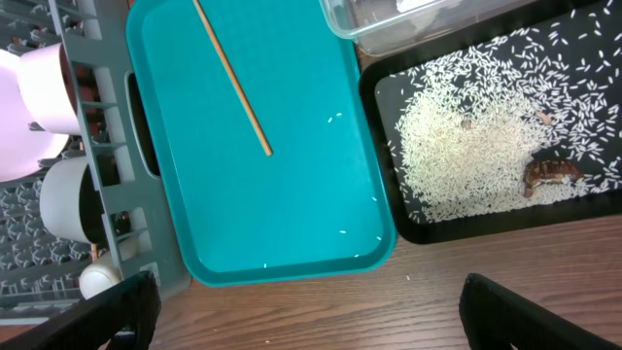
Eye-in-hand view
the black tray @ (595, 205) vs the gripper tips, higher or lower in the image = higher
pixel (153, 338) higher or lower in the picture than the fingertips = lower
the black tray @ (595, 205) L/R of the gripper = right
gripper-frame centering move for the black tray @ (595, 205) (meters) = 0.255 to the right / 0.070 down
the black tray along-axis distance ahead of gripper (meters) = 0.172
